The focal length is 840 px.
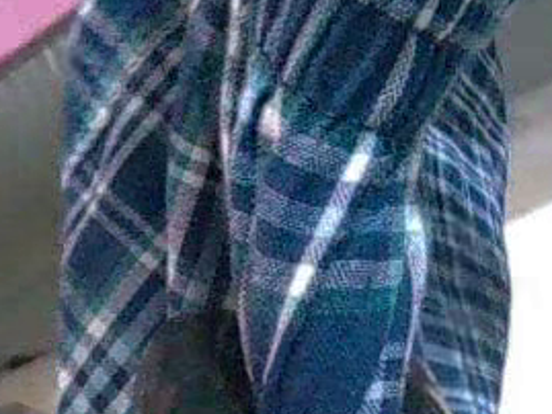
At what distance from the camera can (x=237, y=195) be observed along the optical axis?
6.9 cm

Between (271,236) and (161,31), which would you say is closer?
(271,236)

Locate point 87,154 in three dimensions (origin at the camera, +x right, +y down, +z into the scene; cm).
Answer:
(-2.9, -0.8, 12.8)

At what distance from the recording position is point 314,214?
0.064 m

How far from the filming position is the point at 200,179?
0.101 metres

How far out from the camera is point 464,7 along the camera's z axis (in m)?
0.065

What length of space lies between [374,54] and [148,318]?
65mm

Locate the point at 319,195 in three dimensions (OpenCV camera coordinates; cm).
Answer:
(0.3, -0.1, 6.4)

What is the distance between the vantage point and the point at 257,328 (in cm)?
6.4

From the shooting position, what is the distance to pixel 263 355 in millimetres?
64

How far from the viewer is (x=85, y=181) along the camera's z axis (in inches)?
5.02

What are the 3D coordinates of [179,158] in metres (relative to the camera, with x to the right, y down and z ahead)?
(-0.012, -0.006, 0.104)

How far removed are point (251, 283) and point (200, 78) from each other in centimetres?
4.3

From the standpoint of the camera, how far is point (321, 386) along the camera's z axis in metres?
0.062

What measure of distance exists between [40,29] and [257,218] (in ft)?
2.016

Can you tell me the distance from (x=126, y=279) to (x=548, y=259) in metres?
0.795

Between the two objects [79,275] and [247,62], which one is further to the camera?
[79,275]

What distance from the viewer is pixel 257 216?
6.6 cm

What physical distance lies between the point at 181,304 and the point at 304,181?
4.0 centimetres
